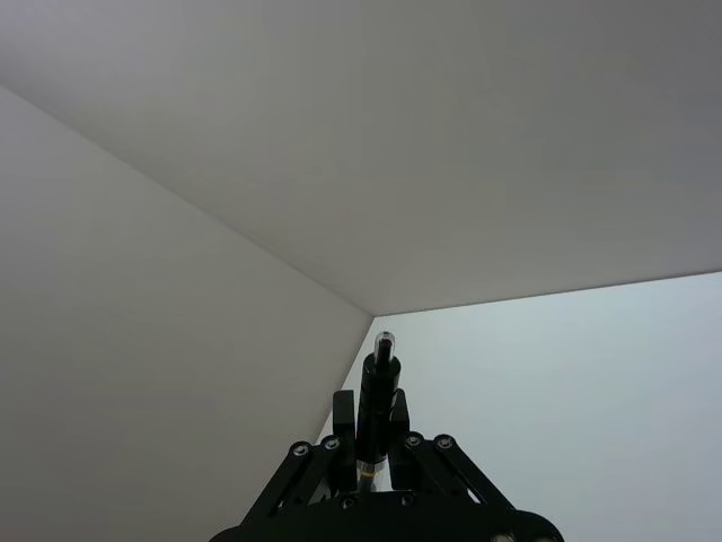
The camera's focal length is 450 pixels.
Point (280, 37) lies at roughly 343 millimetres from the camera.
Along the camera's viewing axis, point (279, 270) is 927 millimetres out.
From the viewpoint of this photo, point (90, 481) is 716 millimetres away.
Seen from the camera, point (126, 506) lies at a depth of 734 millimetres.
Seen from the camera, point (661, 428) lies at a depth of 349 millimetres.
The distance from the camera to point (575, 182) is 346 millimetres.
Point (586, 514) lies at roughly 366 millimetres from the camera.
